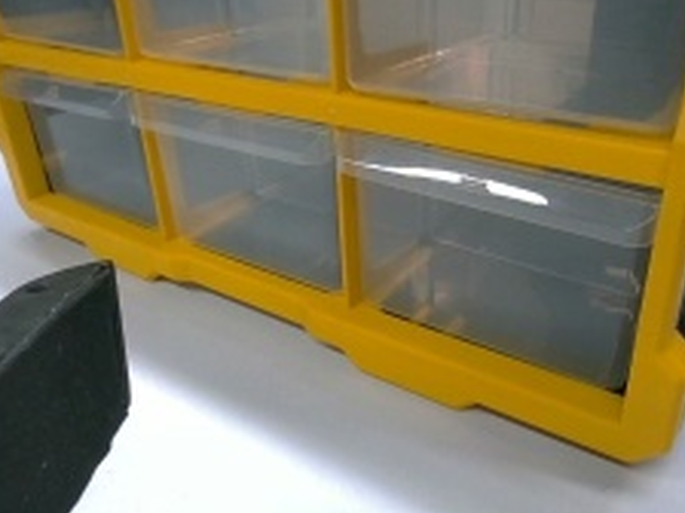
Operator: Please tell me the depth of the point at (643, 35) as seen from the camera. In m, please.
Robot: Roughly 0.173 metres
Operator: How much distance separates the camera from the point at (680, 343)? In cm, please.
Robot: Roughly 20.6 centimetres
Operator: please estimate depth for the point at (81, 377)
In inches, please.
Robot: Roughly 3.3 inches
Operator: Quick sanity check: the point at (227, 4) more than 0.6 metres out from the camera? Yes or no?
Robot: No
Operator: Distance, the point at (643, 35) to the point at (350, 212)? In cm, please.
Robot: Roughly 12.8 centimetres
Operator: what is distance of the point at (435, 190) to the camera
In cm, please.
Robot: Roughly 22.4 centimetres
